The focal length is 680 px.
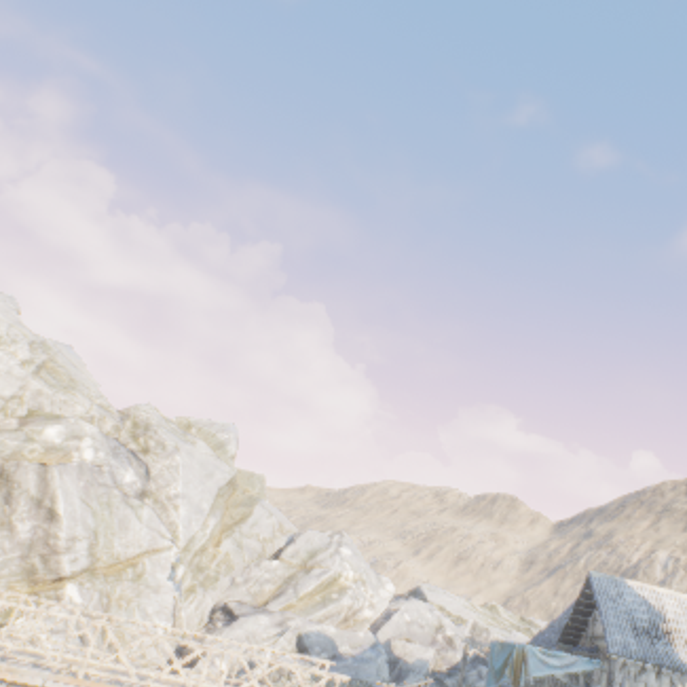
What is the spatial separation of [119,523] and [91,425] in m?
5.34

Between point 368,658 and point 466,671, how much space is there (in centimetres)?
604

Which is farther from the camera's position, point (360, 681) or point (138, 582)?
point (138, 582)

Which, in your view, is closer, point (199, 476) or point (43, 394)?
point (43, 394)

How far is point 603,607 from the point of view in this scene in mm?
24285

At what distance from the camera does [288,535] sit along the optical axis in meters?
42.7

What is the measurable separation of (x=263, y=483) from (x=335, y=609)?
49.0 ft

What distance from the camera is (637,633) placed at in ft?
77.0

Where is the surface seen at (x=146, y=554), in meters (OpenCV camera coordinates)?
(-9.24, 10.45, 34.43)

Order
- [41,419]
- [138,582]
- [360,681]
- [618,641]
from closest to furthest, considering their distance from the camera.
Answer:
[618,641]
[360,681]
[138,582]
[41,419]

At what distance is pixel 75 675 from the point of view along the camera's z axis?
52.0ft

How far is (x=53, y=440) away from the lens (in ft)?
116

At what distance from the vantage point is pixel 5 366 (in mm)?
35232

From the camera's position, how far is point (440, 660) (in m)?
35.8

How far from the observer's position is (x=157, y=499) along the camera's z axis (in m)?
37.2

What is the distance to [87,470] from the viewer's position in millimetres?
34828

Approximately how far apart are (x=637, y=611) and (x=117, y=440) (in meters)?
28.7

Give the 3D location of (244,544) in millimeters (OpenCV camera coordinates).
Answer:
(-5336, 11608, 39446)

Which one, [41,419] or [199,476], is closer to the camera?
[41,419]

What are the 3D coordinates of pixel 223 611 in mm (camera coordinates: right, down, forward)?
(-5720, 13527, 34501)

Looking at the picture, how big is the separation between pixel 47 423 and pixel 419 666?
2231 centimetres

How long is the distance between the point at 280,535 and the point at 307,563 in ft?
14.2

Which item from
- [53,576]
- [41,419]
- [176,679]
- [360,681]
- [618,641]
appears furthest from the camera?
[41,419]
